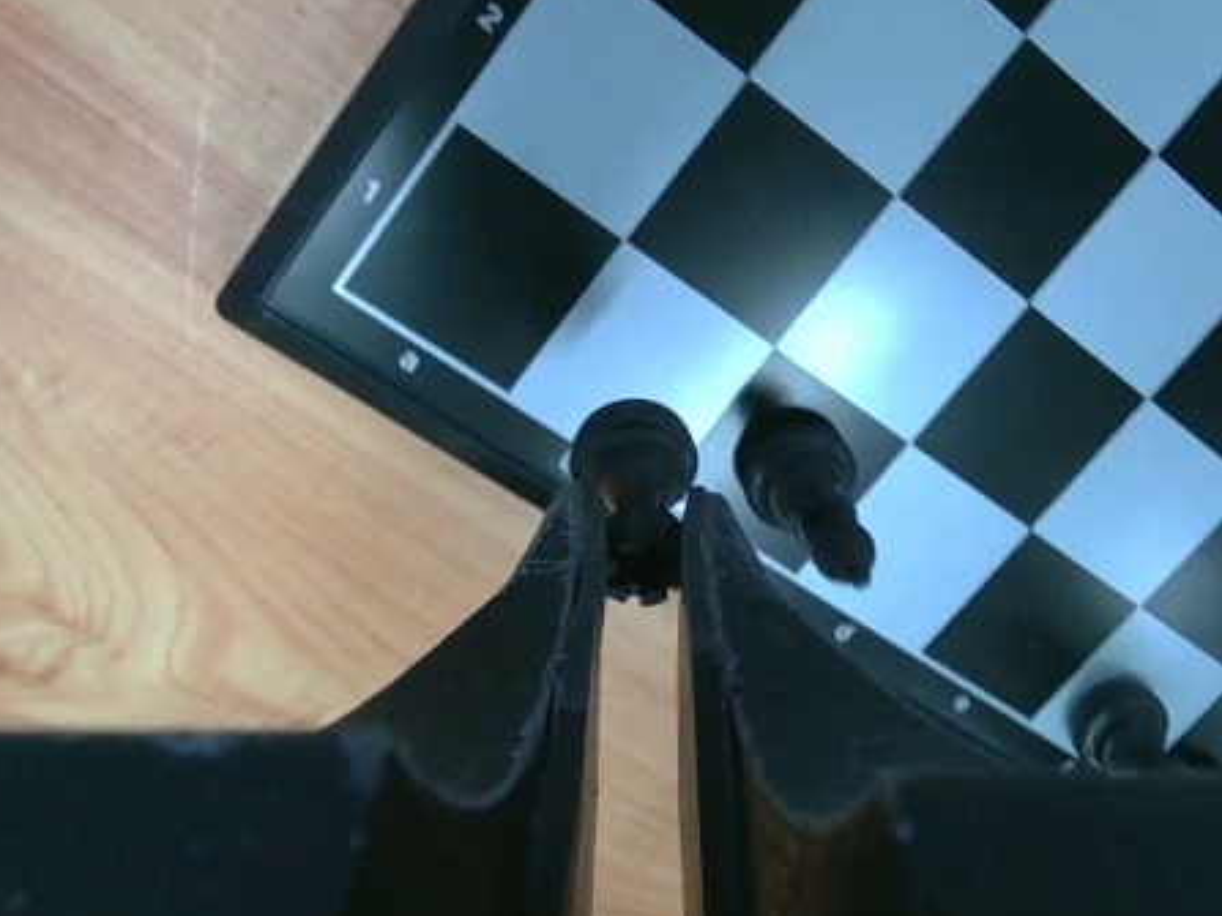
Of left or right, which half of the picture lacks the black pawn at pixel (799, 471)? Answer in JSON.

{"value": "left"}

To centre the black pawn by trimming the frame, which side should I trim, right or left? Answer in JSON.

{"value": "left"}

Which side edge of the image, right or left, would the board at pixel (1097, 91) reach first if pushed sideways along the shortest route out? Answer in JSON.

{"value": "right"}

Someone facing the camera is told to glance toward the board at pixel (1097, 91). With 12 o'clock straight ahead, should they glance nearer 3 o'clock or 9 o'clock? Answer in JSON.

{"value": "9 o'clock"}

